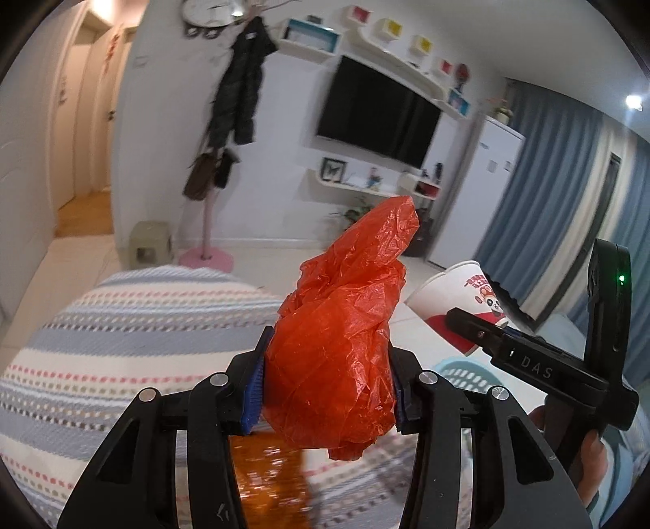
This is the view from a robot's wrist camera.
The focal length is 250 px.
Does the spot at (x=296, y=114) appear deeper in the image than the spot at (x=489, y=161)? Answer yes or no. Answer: no
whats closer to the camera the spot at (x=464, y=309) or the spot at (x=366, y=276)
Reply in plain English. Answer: Looks like the spot at (x=366, y=276).
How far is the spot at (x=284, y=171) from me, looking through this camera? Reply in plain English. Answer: Roughly 163 cm.
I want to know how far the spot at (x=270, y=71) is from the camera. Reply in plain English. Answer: It's about 116 cm away.
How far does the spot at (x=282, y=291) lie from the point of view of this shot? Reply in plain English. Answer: The depth is 154 cm.
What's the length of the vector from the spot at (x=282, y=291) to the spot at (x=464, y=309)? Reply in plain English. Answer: I get 141 cm.
